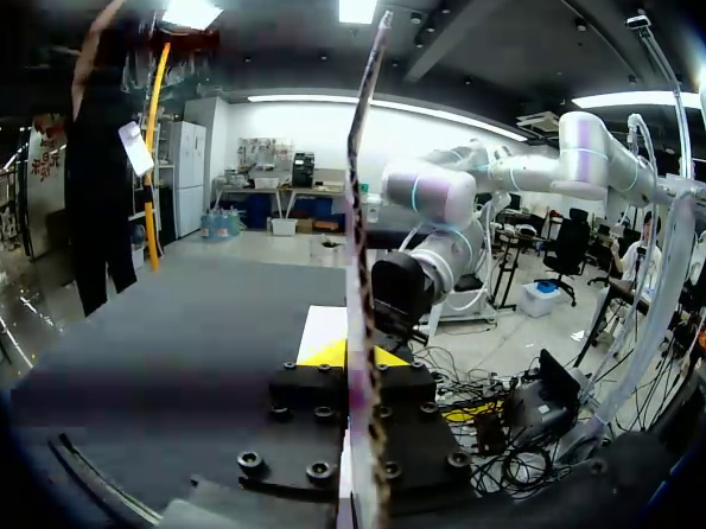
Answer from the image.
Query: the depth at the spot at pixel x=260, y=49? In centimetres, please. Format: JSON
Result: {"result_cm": 293}
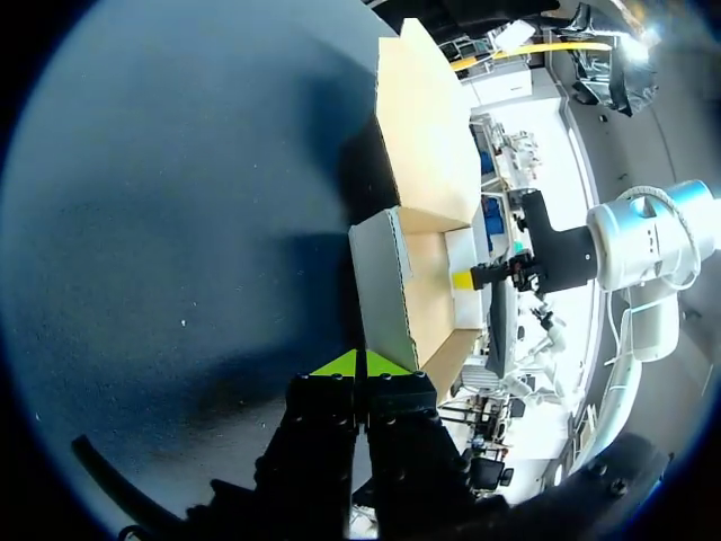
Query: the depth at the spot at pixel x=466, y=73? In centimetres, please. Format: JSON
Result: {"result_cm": 263}
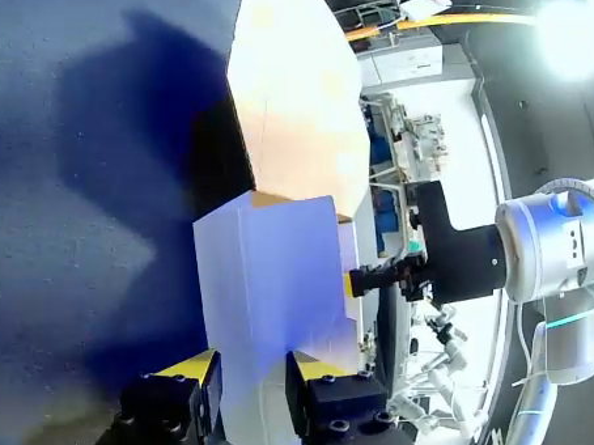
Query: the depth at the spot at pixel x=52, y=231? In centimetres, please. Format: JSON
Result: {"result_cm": 7}
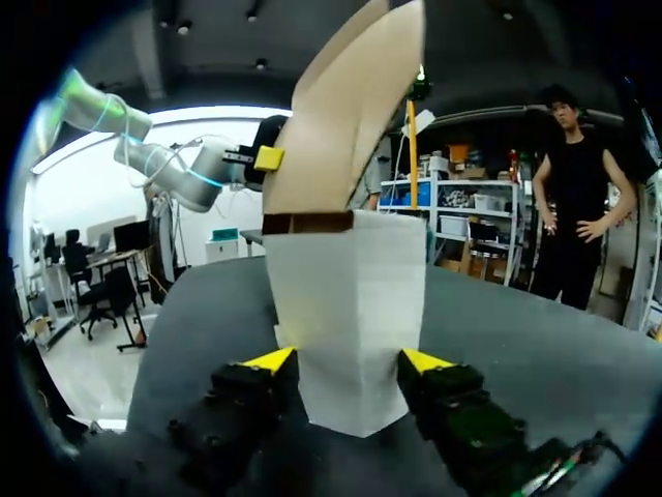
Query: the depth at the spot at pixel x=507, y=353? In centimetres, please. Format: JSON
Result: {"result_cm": 19}
